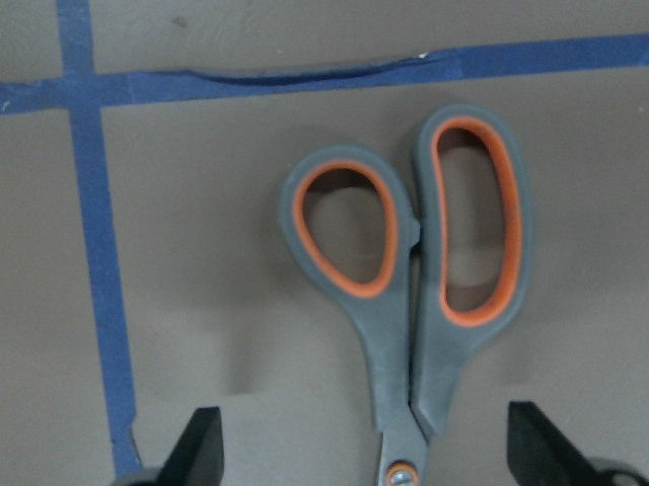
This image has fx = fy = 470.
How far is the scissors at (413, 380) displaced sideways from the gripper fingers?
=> right by 0.016 meters
